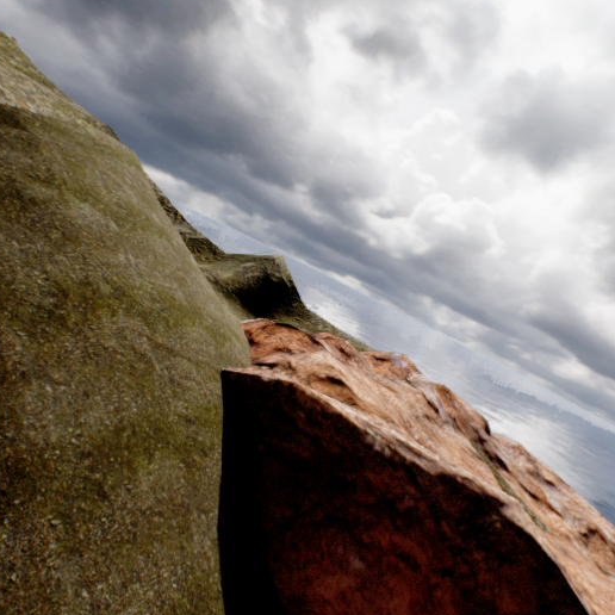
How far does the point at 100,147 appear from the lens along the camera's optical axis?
13483mm

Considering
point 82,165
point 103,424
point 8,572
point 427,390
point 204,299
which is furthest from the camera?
point 427,390

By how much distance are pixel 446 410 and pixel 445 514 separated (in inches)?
578

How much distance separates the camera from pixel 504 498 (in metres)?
11.6

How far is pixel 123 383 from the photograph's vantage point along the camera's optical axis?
30.2 ft

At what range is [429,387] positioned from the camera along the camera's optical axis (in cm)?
2322

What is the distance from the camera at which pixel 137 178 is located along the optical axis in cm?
1452

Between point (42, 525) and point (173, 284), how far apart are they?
742 centimetres

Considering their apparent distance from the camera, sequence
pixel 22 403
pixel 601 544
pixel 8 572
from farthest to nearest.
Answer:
1. pixel 601 544
2. pixel 22 403
3. pixel 8 572

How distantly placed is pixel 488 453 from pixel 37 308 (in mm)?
29033

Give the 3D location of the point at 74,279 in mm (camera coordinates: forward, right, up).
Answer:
(9399, -5711, 698)

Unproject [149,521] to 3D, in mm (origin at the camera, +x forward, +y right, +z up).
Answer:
(8406, -3389, -4589)

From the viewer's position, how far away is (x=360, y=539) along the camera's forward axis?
11.1 m

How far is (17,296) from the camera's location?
27.0 feet

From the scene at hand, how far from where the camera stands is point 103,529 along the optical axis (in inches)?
300

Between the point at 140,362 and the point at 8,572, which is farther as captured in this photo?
the point at 140,362

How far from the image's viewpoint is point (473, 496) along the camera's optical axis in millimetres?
11444

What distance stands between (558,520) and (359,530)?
80.1 ft

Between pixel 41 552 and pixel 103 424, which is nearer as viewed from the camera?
pixel 41 552

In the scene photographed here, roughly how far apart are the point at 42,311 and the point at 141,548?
5457 mm

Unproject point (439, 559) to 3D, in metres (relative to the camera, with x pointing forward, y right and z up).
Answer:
(11.16, 3.79, -7.21)

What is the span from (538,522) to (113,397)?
2736cm

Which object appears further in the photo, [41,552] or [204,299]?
[204,299]
